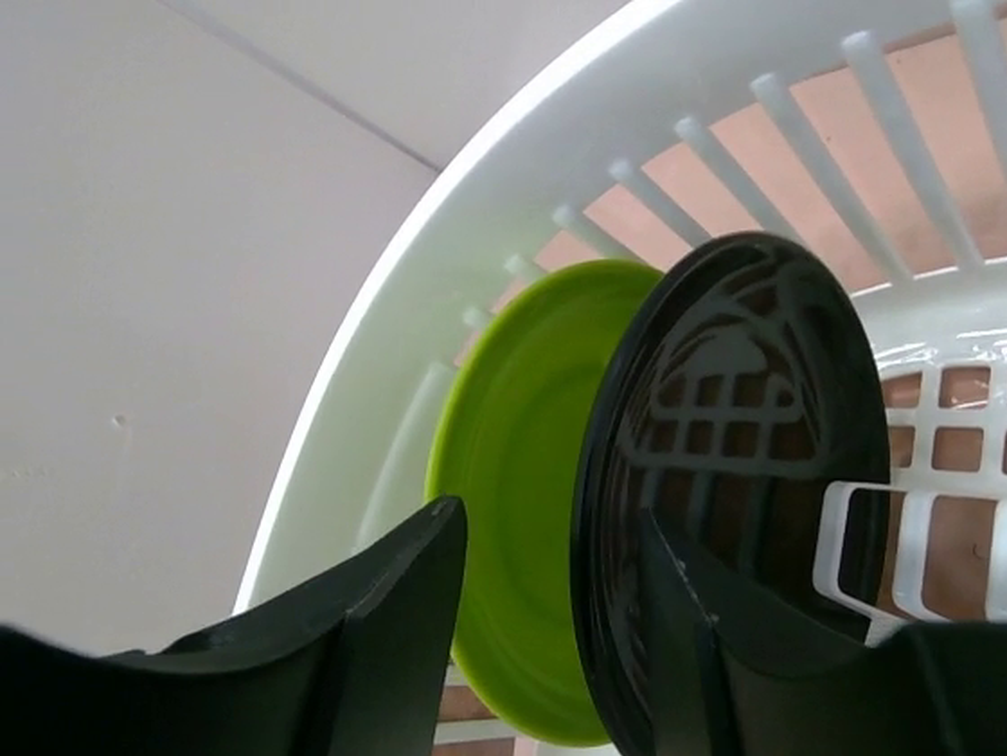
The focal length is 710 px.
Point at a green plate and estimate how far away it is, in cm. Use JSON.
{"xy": [513, 468], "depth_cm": 20.4}
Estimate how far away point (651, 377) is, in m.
0.16
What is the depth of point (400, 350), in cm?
22.2
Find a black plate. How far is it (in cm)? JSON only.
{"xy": [738, 398], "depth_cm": 18.9}
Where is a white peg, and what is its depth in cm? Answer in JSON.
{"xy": [833, 540], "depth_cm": 21.4}
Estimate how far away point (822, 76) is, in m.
0.17
